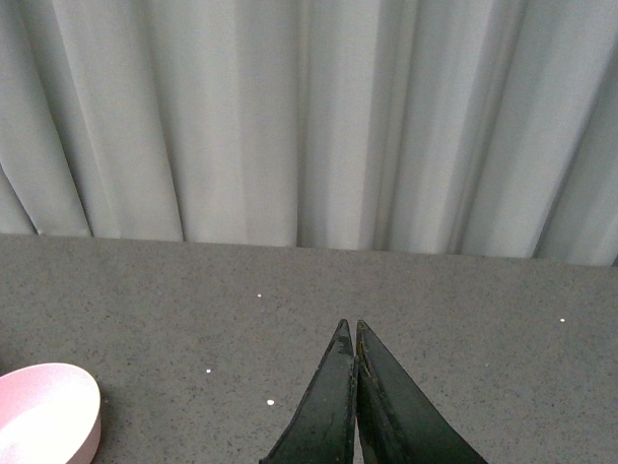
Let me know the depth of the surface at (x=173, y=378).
Roughly 40.8 cm
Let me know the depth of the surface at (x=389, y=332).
Roughly 46.7 cm
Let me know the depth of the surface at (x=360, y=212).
Roughly 58.5 cm
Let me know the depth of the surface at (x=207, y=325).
Roughly 47.0 cm
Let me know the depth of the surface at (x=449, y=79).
Roughly 49.5 cm
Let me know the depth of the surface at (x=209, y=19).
Roughly 44.5 cm
